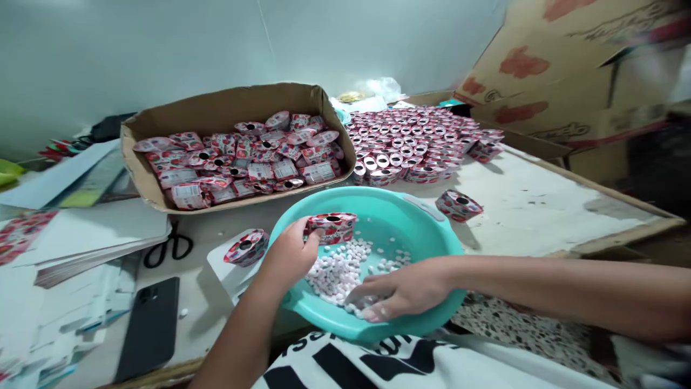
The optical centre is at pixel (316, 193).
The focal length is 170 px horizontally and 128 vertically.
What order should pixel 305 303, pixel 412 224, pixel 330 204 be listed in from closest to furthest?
1. pixel 305 303
2. pixel 412 224
3. pixel 330 204

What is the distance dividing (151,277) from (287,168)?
469mm

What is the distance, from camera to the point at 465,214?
379mm

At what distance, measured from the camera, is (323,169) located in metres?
0.459

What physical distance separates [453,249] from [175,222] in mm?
674

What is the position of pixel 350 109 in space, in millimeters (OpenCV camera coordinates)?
(183, -606, 927)

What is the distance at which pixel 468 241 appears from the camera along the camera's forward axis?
37.0 cm

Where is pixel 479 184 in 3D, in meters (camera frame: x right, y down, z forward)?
(0.464, -0.031, 0.486)

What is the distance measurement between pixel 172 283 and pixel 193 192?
26.6cm

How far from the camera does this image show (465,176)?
51.4 centimetres

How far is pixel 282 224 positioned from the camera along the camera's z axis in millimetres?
337

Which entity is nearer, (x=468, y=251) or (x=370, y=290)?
(x=370, y=290)

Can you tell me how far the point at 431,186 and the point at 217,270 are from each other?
0.607 m

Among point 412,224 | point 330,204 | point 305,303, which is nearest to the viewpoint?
point 305,303

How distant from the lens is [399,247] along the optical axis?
369 mm

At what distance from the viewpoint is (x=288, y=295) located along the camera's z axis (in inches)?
9.54

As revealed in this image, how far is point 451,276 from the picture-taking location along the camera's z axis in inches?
7.55

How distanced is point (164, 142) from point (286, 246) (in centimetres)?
47.0

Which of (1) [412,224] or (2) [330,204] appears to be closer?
(1) [412,224]

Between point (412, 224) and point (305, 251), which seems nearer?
point (305, 251)

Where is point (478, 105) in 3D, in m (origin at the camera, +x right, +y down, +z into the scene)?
(0.786, -0.569, 0.828)

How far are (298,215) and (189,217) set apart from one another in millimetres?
365

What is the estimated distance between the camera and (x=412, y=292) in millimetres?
200
